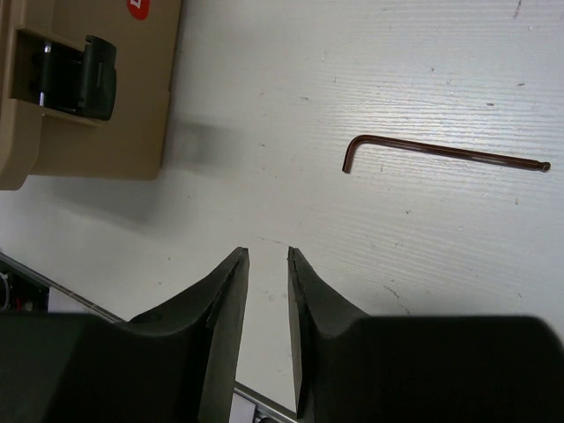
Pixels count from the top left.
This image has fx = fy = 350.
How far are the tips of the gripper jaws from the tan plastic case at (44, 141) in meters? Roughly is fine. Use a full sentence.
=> Distance from the claw tips to the tan plastic case at (44, 141) is estimated at 0.24 metres.
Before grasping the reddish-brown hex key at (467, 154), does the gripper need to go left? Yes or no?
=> No
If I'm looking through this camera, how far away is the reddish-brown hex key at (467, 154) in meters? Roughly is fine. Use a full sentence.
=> The reddish-brown hex key at (467, 154) lies at roughly 0.26 metres from the camera.
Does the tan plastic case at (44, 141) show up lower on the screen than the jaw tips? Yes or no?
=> No.
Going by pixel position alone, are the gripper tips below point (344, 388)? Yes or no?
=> No.
